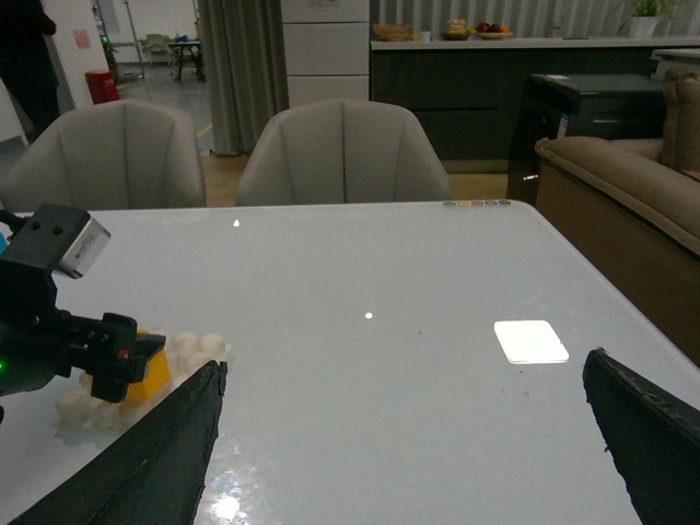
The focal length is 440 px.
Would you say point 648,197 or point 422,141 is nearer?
point 422,141

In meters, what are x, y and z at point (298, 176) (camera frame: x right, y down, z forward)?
(-0.122, -0.212, 1.014)

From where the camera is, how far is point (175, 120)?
3.364 feet

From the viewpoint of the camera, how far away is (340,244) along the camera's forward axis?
0.75 m

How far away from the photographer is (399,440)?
0.40 metres

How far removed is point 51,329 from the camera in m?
0.30

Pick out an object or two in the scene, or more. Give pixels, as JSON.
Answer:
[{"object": "yellow block", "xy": [148, 375]}]

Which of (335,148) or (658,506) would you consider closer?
(658,506)

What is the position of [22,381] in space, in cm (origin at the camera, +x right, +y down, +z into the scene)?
(-21.5, 7.4, 28.3)

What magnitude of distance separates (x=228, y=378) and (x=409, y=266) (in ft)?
1.09

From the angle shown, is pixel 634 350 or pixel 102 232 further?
pixel 634 350

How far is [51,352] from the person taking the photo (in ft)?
1.00

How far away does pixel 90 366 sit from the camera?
0.33 meters

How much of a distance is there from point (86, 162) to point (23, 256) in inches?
37.03

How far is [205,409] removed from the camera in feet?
0.29

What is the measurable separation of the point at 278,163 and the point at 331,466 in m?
0.75

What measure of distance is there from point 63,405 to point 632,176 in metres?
1.36

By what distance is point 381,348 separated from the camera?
0.51 m
